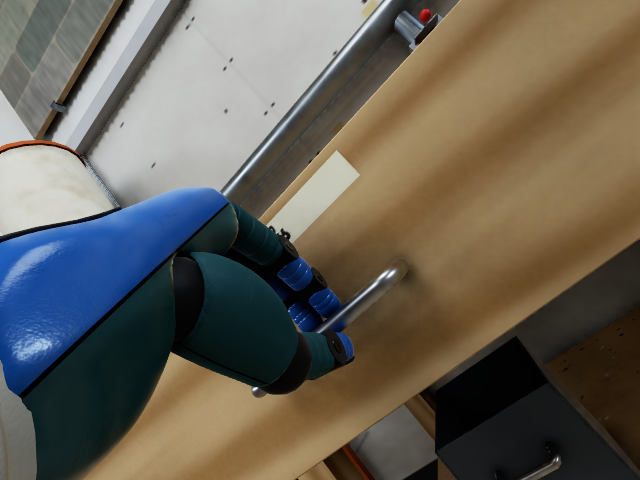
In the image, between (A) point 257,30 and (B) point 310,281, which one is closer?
(B) point 310,281

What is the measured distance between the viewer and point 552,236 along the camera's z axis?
165 mm

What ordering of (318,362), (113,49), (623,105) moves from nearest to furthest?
(318,362)
(623,105)
(113,49)

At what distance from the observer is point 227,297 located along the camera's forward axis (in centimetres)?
8.4

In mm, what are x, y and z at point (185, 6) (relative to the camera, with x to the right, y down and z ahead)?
(-624, -1084, 1500)

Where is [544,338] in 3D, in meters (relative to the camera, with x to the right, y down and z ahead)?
(0.739, 0.324, 1.064)

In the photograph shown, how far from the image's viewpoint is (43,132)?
6.000 ft

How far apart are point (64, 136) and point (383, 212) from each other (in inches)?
89.20

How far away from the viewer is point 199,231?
0.10 metres

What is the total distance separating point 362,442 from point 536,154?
1413 millimetres

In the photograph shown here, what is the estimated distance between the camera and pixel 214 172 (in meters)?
1.48

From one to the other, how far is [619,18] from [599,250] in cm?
11.0

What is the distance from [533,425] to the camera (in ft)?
1.77

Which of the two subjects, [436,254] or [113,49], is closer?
[436,254]

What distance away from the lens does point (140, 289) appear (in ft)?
0.21

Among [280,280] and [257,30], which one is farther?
[257,30]

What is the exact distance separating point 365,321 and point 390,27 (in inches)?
47.11

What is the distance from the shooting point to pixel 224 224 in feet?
0.37

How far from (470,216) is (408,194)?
0.04 meters

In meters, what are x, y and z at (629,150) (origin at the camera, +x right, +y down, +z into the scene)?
(0.147, -0.042, 0.153)

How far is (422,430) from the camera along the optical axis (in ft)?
3.97

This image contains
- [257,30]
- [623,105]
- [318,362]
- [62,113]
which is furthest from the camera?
[62,113]

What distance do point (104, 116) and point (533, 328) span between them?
2132 mm
